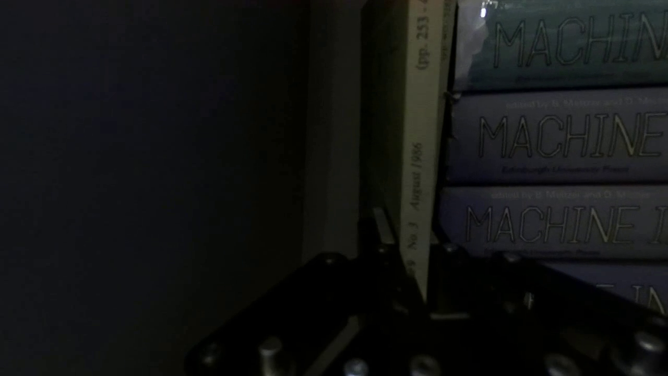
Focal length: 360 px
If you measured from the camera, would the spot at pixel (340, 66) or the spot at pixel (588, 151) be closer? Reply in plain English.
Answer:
The spot at pixel (588, 151), I think.
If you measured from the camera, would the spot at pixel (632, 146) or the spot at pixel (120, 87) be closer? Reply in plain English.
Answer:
The spot at pixel (120, 87), I think.
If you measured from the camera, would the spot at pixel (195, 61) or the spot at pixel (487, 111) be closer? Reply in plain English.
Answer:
The spot at pixel (195, 61), I think.
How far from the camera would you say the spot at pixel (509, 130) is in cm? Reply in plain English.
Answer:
16.5 cm or so.
